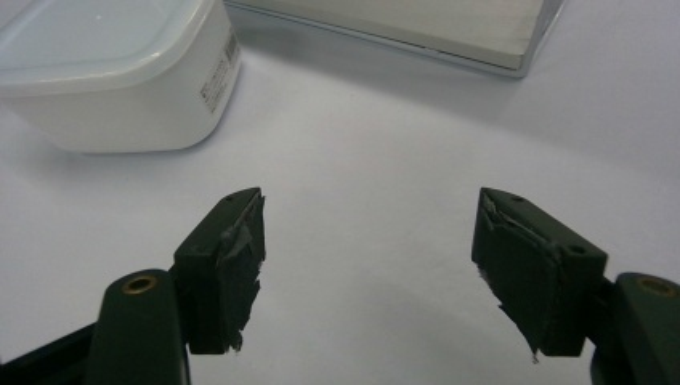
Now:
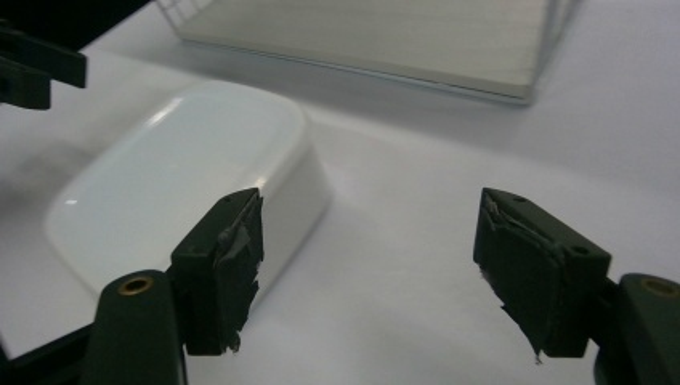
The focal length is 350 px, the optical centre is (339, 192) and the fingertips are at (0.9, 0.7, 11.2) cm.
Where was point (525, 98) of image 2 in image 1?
[517, 70]
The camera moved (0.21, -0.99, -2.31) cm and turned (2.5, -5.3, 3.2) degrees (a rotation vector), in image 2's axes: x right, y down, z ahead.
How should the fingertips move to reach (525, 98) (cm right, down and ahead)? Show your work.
Match in image 1: (517, 70)
Lens distortion: small
With the camera's turn undone = (517, 70) rotated by (-2.5, 5.3, -3.2) degrees = (550, 70)
Parallax in y = 70 - 98 = -28 px
Pixels from centre = 70 - 192 = -122 px
Depth = (focal length × move down - pixels from centre × move ahead) / parallax = (350 × (-0.99) - (-122) × (-2.31)) / (-28) = (-346.5 - 281.82) / (-28) = -628.32 / (-28) = 22.4 cm
Right of the camera = (x - centre x) × depth / focal length = (525 - 339) × 22.4 / 350 = 11.9 cm
Down from the camera = (y - centre y) × depth / focal length = (98 - 192) × 22.4 / 350 = -6.0 cm
From the fingertips = (right, down, depth) - fingertips = (11.9, -6.0, 22.4) - (0.9, 0.7, 11.2) = (11.0, -6.7, 11.2) cm
Between the fingers? no
